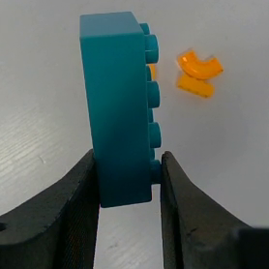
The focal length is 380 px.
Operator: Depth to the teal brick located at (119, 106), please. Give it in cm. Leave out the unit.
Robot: 12.1
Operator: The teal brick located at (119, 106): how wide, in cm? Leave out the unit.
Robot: 2.4
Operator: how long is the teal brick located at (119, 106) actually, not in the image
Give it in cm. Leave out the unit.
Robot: 6.8
